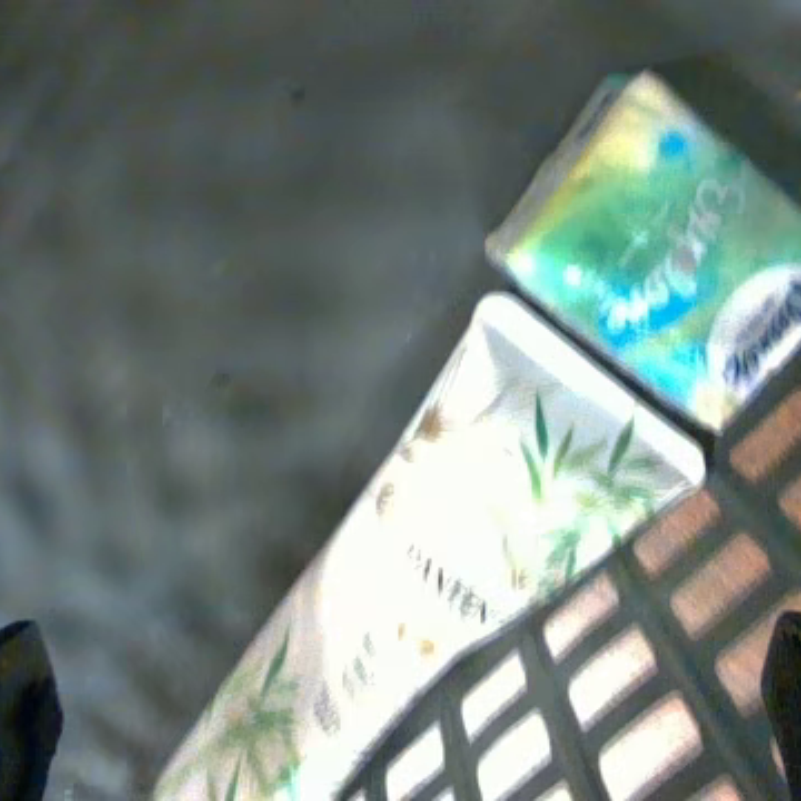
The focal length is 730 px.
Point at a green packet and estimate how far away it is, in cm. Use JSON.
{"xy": [657, 243], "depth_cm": 16.3}
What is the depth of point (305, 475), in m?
0.210
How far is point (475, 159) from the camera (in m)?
0.182
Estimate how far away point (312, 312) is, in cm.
19.4
